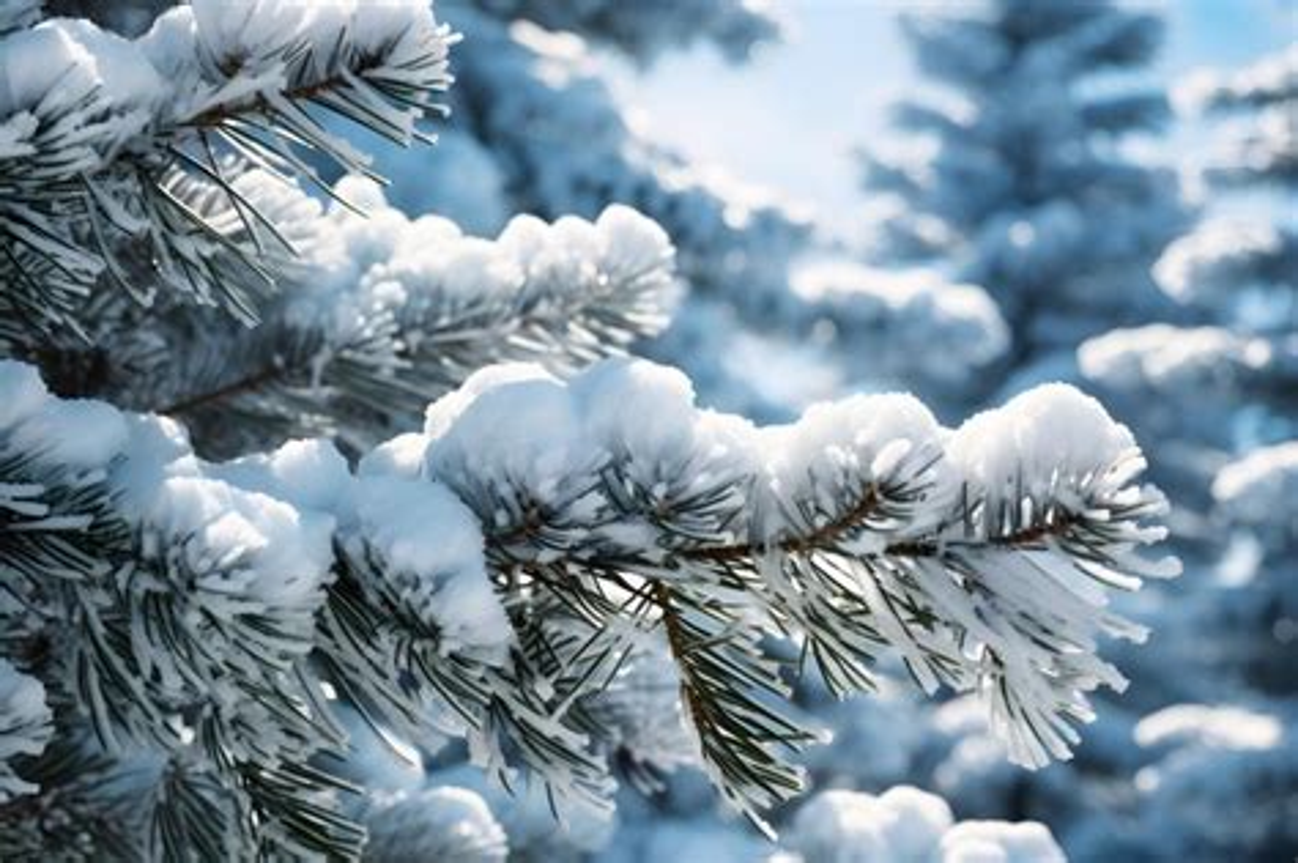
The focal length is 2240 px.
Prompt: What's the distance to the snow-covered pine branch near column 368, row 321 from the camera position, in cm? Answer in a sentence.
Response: The snow-covered pine branch near column 368, row 321 lies at roughly 125.7 centimeters from the camera.

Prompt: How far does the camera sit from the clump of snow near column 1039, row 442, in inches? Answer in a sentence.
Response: From the lens, the clump of snow near column 1039, row 442 is about 32.7 inches away.

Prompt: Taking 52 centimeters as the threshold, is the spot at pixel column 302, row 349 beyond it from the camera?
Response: yes

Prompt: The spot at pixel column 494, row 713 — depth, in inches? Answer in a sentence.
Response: The depth of the spot at pixel column 494, row 713 is 35.7 inches.

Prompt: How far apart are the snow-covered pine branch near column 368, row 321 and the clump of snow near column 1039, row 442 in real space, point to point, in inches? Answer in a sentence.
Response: The estimated distance from the clump of snow near column 1039, row 442 to the snow-covered pine branch near column 368, row 321 is 20.8 inches.

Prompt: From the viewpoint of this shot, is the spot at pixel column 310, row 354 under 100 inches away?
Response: yes

